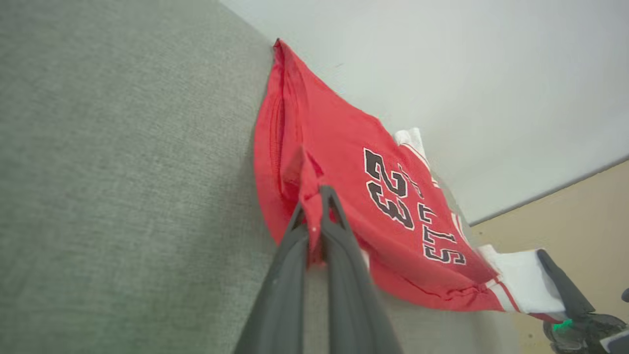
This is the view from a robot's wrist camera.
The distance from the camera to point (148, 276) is 11 cm.
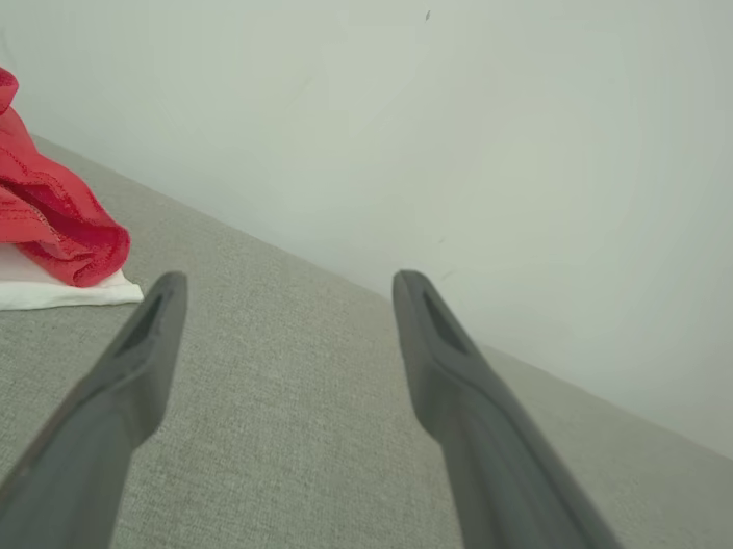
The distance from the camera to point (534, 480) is 7 cm.
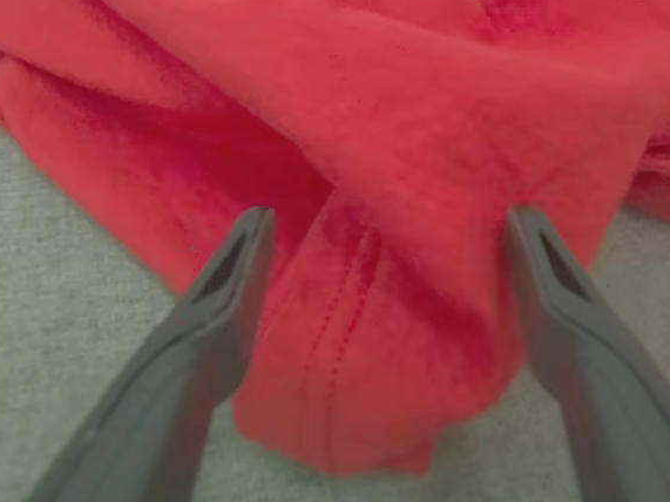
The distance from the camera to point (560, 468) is 13 cm.
